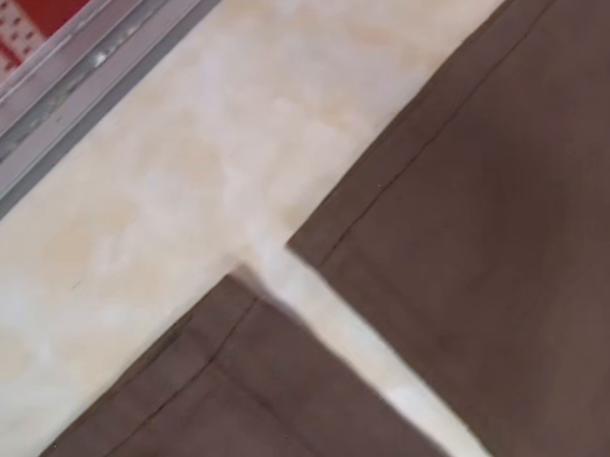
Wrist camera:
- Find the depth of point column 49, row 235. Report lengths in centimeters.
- 27.4 cm
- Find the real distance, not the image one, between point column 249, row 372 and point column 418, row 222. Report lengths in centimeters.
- 8.1 cm
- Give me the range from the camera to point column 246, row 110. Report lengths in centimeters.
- 28.0 cm
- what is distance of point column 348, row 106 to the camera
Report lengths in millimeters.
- 276 mm
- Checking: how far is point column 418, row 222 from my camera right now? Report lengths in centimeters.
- 25.7 cm
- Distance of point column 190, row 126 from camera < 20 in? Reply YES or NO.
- YES
